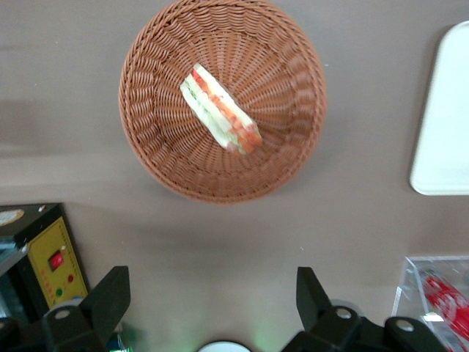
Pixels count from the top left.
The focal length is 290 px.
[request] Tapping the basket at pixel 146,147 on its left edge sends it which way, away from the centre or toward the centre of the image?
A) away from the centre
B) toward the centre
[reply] B
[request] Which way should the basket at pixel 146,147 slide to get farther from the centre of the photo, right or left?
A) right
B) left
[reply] B
